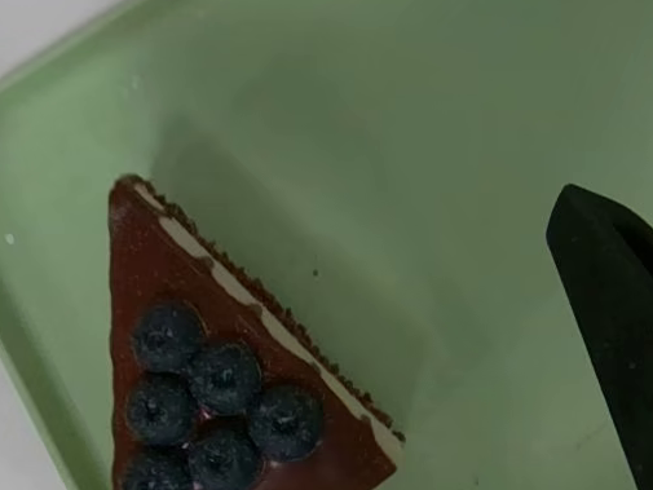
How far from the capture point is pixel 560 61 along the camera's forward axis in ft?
0.767

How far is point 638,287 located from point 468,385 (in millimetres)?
133

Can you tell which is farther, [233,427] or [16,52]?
[16,52]

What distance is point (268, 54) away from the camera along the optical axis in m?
0.235

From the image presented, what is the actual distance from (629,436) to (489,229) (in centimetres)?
13.1

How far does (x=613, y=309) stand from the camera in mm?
109

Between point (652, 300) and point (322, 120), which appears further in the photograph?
point (322, 120)

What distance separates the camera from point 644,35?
23.4 cm

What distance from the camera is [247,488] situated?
184 mm

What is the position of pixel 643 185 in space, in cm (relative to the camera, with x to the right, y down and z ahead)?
(7.8, -1.5, 23.3)

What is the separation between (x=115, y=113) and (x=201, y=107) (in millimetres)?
25

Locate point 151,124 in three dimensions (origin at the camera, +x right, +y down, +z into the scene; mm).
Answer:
(-50, -34, 235)

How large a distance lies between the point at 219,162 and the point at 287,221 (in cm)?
2.5

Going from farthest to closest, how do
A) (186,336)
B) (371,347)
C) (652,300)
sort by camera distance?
(371,347)
(186,336)
(652,300)

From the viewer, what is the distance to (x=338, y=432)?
0.187 m

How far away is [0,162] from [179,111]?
0.056 m

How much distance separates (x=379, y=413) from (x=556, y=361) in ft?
0.156

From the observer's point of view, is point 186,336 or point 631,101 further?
point 631,101

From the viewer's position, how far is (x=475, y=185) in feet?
0.765

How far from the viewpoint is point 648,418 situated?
0.331 ft

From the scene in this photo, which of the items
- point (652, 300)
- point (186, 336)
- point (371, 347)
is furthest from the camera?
point (371, 347)

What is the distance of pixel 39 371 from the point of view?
0.233 m

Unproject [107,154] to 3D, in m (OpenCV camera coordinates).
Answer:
(-0.063, -0.026, 0.235)
